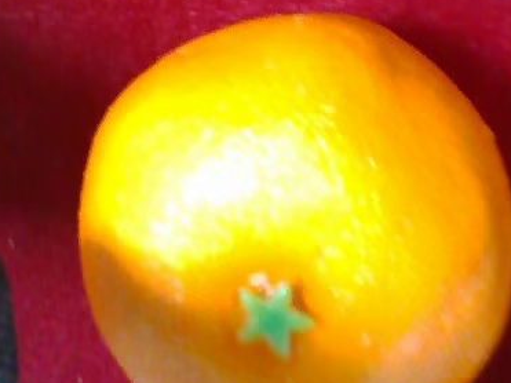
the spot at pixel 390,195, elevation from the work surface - 5 centimetres
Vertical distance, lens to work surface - 17 centimetres
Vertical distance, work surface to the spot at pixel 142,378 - 5 centimetres
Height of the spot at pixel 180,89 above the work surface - 5 centimetres
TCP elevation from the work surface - 6 centimetres
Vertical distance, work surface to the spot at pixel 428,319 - 5 centimetres
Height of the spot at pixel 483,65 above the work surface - 0 centimetres
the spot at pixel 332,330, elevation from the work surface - 6 centimetres
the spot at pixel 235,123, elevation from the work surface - 5 centimetres
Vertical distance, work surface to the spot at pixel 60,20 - 0 centimetres
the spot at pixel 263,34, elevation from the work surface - 4 centimetres
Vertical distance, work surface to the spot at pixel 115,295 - 5 centimetres
